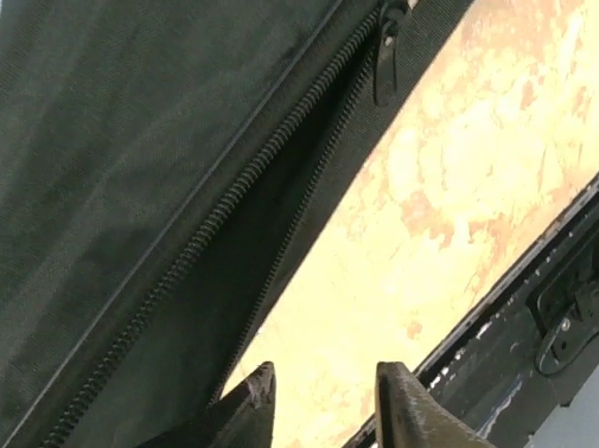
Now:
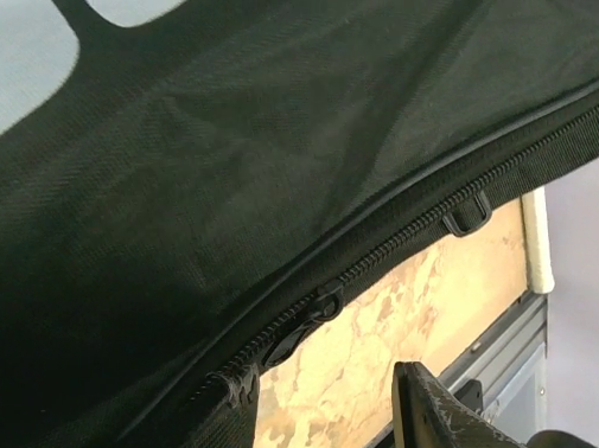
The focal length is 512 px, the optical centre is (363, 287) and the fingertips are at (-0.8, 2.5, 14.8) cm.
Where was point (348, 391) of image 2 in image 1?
[503, 187]
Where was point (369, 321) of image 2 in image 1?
[511, 111]
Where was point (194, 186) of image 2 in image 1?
out of view
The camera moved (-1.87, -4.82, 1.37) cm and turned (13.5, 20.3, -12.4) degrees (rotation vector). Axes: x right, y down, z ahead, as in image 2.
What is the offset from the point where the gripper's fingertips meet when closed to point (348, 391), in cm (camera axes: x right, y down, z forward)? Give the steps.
Same point in image 1: (503, 187)
Lens distortion: small
With the camera's turn undone = (503, 187) rotated by (-13.5, -20.3, 12.4) degrees = (322, 322)
Parallax in y = 322 - 391 = -69 px
Pixels from centre = 322 - 287 = 35 px
Depth = (focal length × move down - pixels from centre × move ahead) / parallax = (512 × (-4.82) - 35 × 1.37) / (-69) = (-2467.84 - 47.95) / (-69) = -2515.79 / (-69) = 36.5 cm
Right of the camera = (x - centre x) × depth / focal length = (348 - 363) × 36.5 / 512 = -1.1 cm
Down from the camera = (y - centre y) × depth / focal length = (391 - 287) × 36.5 / 512 = 7.4 cm
Offset = (right, down, depth) - fingertips = (-1.1, 7.4, 36.5) - (-0.8, 2.5, 14.8) = (-0.3, 4.9, 21.7) cm
Is that point where the fingertips would close? no
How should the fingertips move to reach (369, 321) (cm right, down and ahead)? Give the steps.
Same point in image 1: (511, 111)
Lens distortion: small
With the camera's turn undone = (511, 111) rotated by (-13.5, -20.3, 12.4) degrees = (342, 256)
Parallax in y = 256 - 321 = -65 px
Pixels from centre = 256 - 287 = -31 px
Depth = (focal length × move down - pixels from centre × move ahead) / parallax = (512 × (-4.82) - (-31) × 1.37) / (-65) = (-2467.84 - (-42.47)) / (-65) = -2425.37 / (-65) = 37.3 cm
Right of the camera = (x - centre x) × depth / focal length = (369 - 363) × 37.3 / 512 = 0.4 cm
Down from the camera = (y - centre y) × depth / focal length = (321 - 287) × 37.3 / 512 = 2.5 cm
Offset = (right, down, depth) - fingertips = (0.4, 2.5, 37.3) - (-0.8, 2.5, 14.8) = (1.2, 0.0, 22.5) cm
Is that point where the fingertips would close? no
